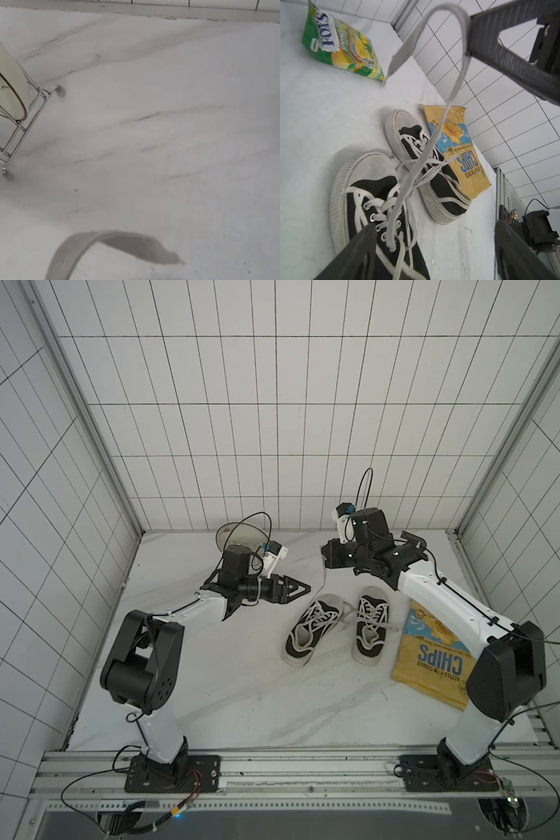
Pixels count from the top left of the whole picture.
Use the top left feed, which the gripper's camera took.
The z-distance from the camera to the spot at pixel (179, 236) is 325 mm.
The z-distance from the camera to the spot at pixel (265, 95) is 370 mm.
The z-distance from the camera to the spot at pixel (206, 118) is 367 mm.
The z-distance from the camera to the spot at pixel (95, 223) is 336 mm.
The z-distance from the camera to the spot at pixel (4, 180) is 364 mm.
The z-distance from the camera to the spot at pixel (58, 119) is 387 mm.
